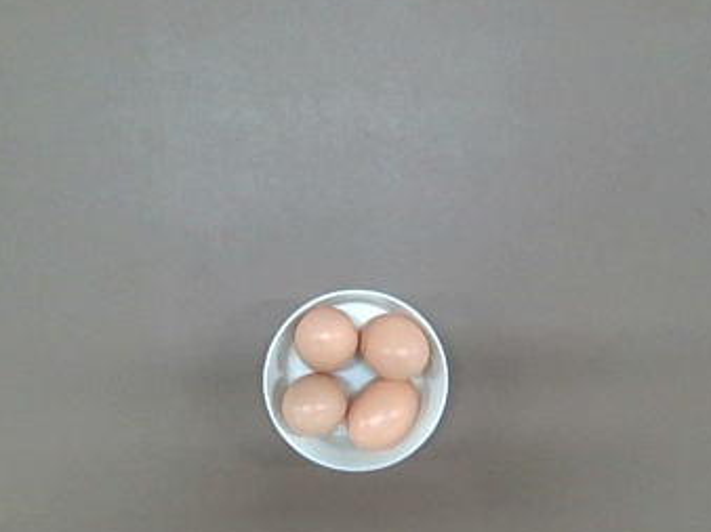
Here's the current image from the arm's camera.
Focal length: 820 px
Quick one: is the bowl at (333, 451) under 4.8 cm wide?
No.
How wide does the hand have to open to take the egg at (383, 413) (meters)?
About 0.046 m.
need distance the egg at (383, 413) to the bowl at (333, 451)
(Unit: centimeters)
About 4.5 cm.
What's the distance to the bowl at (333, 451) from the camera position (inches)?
About 21.3 in.
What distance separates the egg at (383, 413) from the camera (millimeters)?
About 526 mm.
